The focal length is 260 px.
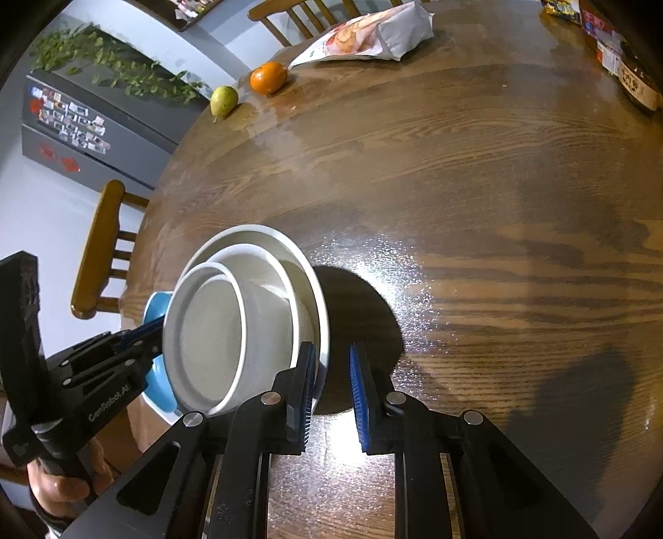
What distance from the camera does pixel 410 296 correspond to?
0.151 m

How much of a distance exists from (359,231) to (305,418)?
136 mm

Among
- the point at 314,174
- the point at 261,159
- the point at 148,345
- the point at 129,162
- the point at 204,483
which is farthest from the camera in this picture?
the point at 129,162

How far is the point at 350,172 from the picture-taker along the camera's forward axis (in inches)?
7.84

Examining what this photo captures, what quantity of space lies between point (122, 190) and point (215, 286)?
2.492 ft

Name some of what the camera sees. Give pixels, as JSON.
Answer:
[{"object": "dark fridge", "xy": [83, 125]}]

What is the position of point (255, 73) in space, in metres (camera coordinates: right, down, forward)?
(-0.117, -0.334, 0.290)

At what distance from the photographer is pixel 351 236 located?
183mm

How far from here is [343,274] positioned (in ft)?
0.586

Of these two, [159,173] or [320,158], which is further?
[159,173]

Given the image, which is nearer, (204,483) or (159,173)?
(204,483)

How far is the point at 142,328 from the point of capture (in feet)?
0.510

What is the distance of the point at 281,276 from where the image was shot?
128mm

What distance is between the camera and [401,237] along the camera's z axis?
0.535ft

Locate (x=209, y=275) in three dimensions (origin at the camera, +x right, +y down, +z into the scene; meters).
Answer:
(-0.074, -0.005, 0.145)

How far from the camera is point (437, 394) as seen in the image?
0.127 metres

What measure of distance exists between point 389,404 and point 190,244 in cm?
32.9

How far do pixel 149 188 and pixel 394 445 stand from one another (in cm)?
177.4
